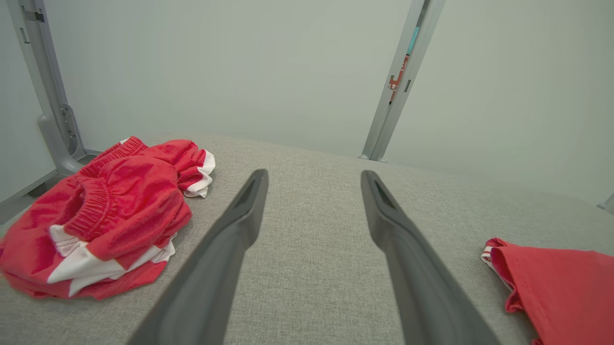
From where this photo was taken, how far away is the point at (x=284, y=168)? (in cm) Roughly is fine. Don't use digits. thirty-seven centimetres
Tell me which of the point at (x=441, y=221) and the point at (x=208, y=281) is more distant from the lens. the point at (x=441, y=221)
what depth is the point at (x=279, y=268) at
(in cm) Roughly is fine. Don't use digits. twenty-two centimetres
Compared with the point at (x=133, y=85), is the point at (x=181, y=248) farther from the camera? nope
